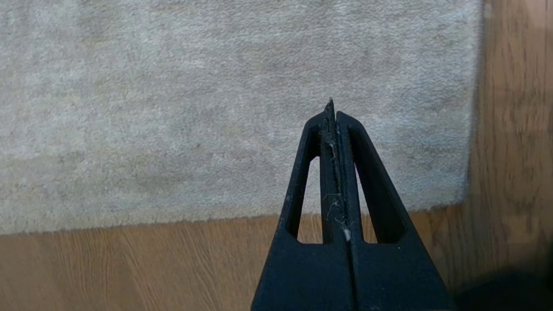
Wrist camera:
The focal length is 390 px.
- distance camera to the spot at pixel (102, 227): 58.9 cm
- depth of the spot at pixel (175, 146): 50.5 cm
- estimated 3D distance, the spot at pixel (445, 26) to the spot at pixel (156, 63): 33.9 cm
- the spot at pixel (445, 26) distance from viewpoint: 41.0 cm
- the spot at pixel (222, 146) distance from viewpoint: 49.6 cm
- range to the spot at pixel (512, 16): 40.7 cm
